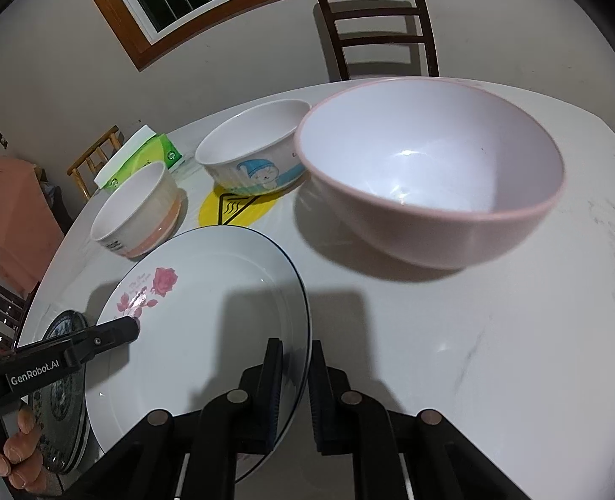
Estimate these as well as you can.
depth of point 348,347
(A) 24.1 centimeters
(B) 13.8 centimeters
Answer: (B) 13.8 centimeters
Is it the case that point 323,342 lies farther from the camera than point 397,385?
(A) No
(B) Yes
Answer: (B) Yes
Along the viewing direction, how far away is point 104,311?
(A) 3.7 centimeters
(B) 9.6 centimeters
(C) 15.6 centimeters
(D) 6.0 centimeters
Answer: (C) 15.6 centimeters
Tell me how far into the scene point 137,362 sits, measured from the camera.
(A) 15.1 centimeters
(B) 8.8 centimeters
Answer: (A) 15.1 centimeters
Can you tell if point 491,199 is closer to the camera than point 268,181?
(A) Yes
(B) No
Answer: (A) Yes
